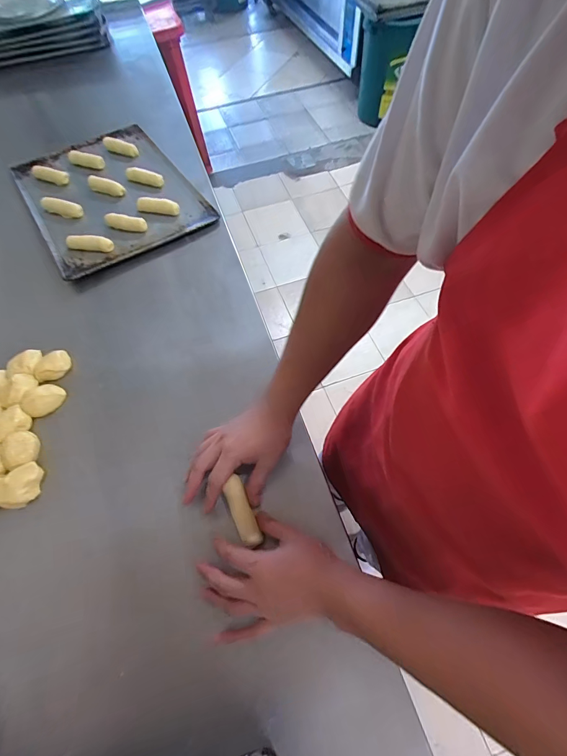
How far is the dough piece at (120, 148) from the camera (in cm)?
86.4
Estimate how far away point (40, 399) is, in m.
0.54
